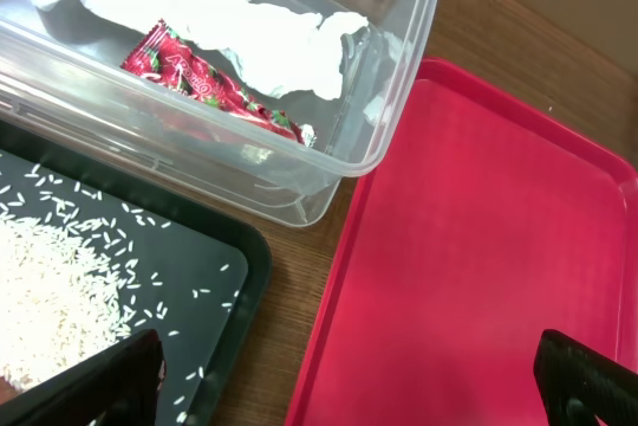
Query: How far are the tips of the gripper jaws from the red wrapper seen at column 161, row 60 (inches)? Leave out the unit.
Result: 9.4
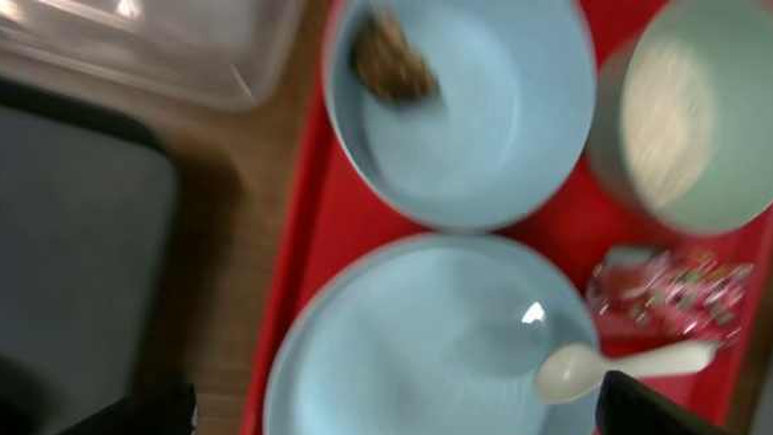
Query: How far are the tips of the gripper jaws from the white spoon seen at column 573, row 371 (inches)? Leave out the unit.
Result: 6.7
